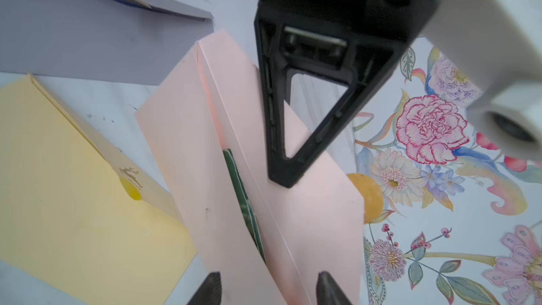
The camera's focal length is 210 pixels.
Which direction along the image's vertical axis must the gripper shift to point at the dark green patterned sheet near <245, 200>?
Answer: up
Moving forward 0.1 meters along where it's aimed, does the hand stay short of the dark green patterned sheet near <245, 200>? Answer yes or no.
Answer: no
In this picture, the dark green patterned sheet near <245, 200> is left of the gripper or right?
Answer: left
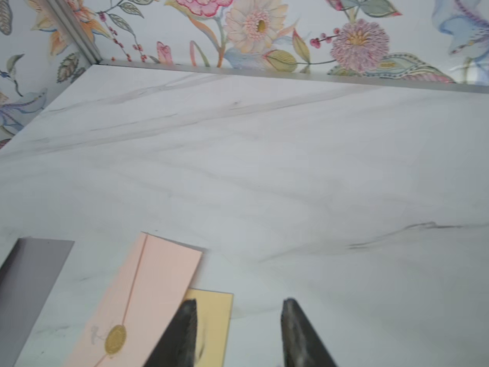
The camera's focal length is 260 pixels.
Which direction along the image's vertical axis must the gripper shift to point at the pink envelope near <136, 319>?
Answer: down
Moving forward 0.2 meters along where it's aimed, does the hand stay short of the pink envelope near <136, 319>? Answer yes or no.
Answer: no
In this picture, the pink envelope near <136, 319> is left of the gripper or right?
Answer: left
